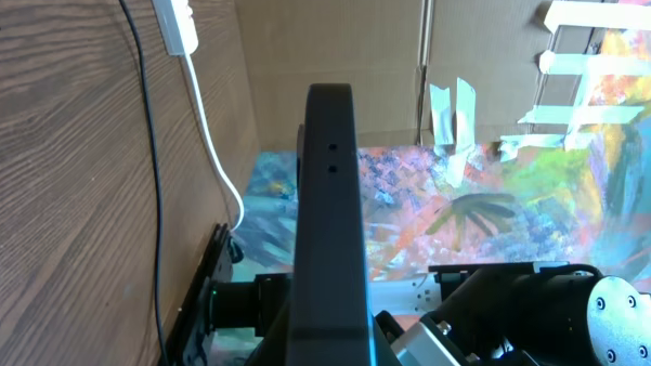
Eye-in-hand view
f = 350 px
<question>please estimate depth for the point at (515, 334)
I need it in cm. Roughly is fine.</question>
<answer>23 cm</answer>
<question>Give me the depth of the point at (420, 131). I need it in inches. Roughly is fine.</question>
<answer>38 in</answer>
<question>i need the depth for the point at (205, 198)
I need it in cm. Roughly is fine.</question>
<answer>57 cm</answer>
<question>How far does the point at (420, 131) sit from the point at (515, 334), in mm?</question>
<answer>793 mm</answer>
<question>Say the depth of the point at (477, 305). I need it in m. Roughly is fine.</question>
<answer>0.26 m</answer>
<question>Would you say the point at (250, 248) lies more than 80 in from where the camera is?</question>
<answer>no</answer>
